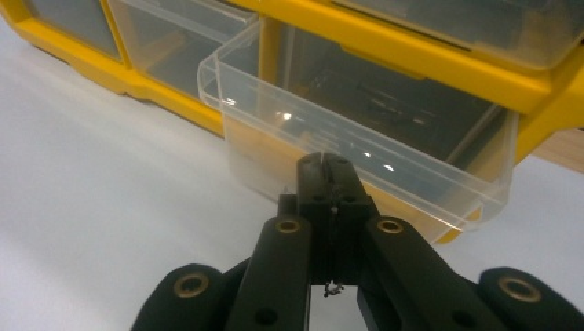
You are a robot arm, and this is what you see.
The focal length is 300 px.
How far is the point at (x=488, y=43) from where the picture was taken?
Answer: The depth is 11 cm.
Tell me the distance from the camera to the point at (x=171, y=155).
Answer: 22 cm or so.
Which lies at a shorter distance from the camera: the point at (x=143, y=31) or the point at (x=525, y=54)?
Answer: Pretty sure it's the point at (x=525, y=54).
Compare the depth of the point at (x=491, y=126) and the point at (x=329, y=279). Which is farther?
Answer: That's the point at (x=491, y=126).
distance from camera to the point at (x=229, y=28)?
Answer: Maybe 14 cm.
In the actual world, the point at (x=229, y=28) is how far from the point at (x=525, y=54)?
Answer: Roughly 12 cm.
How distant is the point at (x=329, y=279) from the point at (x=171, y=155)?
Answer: It's about 17 cm.
